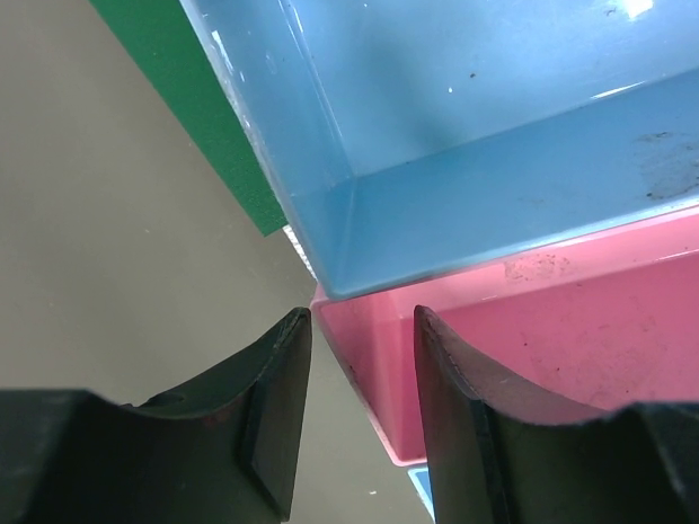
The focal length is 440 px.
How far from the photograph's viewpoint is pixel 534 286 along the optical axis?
177 millimetres

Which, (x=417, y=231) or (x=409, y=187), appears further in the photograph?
(x=409, y=187)

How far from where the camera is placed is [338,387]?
24.4cm

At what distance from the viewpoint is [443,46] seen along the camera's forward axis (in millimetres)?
131

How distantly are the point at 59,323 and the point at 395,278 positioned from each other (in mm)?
243

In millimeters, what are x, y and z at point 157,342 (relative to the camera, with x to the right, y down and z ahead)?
(-110, 46, 252)

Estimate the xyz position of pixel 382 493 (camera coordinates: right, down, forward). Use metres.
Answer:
(0.021, 0.143, 0.271)

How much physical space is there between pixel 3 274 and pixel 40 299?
2.4 cm

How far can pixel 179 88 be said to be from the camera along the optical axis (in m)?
0.15

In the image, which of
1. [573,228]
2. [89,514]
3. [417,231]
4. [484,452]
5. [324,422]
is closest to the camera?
[89,514]

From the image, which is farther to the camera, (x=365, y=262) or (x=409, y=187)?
(x=409, y=187)

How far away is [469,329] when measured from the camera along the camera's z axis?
0.571 ft

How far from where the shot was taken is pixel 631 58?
5.11 inches

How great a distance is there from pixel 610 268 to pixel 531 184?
8.6 cm

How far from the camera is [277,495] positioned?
0.321ft

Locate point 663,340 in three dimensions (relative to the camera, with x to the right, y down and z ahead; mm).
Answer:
(101, 25, 138)

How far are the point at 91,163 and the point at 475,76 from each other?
0.601 ft

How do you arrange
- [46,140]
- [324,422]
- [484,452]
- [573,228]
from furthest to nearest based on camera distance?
[324,422]
[46,140]
[573,228]
[484,452]

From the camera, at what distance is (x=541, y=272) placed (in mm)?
175

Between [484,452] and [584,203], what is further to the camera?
[584,203]

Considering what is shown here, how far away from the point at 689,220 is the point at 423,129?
0.350 feet

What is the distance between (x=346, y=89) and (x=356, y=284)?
0.226ft

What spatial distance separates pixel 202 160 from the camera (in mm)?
205
